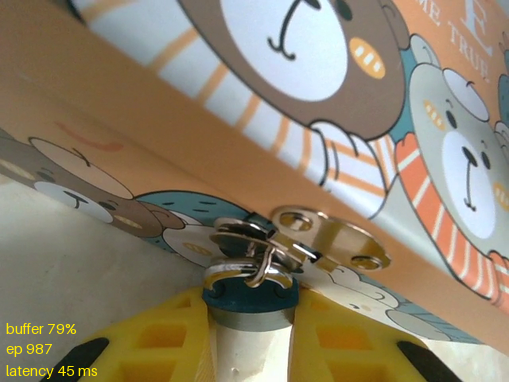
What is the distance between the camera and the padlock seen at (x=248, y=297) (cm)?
roughly 7.6 cm
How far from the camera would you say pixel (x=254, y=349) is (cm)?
roughly 10.6 cm
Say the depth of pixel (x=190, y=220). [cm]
roughly 6.7 cm
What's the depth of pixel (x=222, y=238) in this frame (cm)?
roughly 6.7 cm
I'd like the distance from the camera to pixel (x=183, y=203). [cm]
roughly 6.1 cm
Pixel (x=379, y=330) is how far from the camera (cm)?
roughly 6.8 cm
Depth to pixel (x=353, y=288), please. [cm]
roughly 7.8 cm
